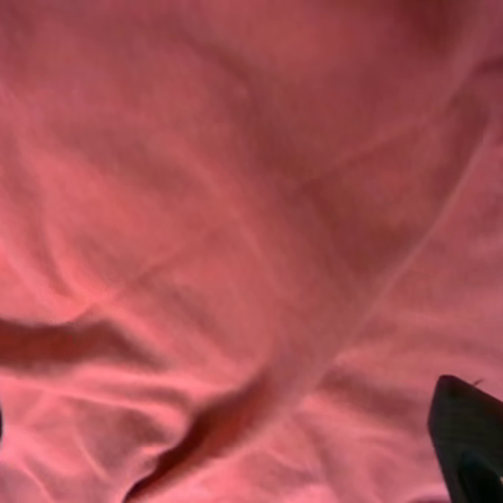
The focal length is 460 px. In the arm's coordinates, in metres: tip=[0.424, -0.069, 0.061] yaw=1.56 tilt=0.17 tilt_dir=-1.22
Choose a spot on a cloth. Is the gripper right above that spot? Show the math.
Cloth: pixel (201, 215)
Where the gripper would land: (244, 255)
Offset right in the picture ≈ -0.014 m
Offset up in the picture ≈ 0.014 m
Picture right, in the arm's axes = (cos(yaw), sin(yaw)) = (cos(1.56), sin(1.56)) = (0.011, 1.000)
Picture up, in the arm's axes = (-sin(yaw), cos(yaw)) = (-1.000, 0.011)
Move = offset right × picture right + offset up × picture up = -0.014 × (0.011, 1.000) + 0.014 × (-1.000, 0.011) = (-0.014, -0.014) m
Goal = tip + move = (0.424, -0.069) + (-0.014, -0.014) = (0.410, -0.083) m
Length of the move = √((-0.014)² + (-0.014)²) = 0.01980 m
Lined up (within 0.02 m)? 0.01980 < 0.02, so yes
